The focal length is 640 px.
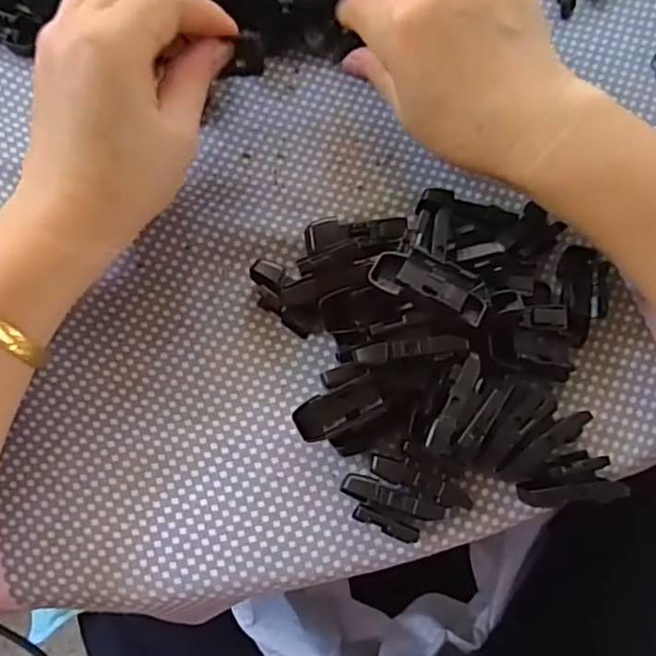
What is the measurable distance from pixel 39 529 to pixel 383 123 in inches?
9.86

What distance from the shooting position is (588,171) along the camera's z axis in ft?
0.86

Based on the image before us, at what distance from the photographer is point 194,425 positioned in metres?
0.29

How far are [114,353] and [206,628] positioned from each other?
29.9cm

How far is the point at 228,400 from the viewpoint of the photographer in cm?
29.1

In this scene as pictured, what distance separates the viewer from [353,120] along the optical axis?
0.33m

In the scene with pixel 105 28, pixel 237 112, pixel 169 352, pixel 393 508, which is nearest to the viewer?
pixel 105 28

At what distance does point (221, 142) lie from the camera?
327mm

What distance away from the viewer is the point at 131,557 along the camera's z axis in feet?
0.88

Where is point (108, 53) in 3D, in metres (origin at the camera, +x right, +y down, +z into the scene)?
(-0.079, -0.097, 0.236)

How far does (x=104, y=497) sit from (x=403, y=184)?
202 mm

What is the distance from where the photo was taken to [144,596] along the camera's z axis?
267mm

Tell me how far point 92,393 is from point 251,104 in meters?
0.17

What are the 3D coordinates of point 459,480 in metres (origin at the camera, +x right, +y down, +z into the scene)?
(0.059, 0.069, 0.279)

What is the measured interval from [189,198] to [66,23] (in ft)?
0.30

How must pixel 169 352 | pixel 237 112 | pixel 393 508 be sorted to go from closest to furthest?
1. pixel 393 508
2. pixel 169 352
3. pixel 237 112

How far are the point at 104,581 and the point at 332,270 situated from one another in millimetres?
166

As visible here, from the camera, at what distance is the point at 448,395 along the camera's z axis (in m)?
0.26

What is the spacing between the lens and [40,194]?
0.25m

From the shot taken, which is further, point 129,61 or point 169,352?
point 169,352

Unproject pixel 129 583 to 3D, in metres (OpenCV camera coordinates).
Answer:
(-0.086, 0.111, 0.268)

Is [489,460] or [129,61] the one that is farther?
[489,460]

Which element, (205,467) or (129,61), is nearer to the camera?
(129,61)
